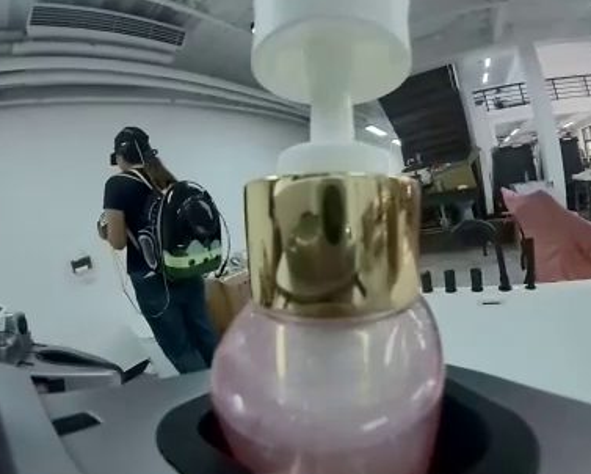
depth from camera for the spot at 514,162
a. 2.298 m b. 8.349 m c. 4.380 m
a
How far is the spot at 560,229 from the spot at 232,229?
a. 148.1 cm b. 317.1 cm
b
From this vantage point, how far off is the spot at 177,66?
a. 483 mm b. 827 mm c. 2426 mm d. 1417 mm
c
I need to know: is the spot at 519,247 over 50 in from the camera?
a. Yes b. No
a
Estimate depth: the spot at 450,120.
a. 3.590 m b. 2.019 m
a
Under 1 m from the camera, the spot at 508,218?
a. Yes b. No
b
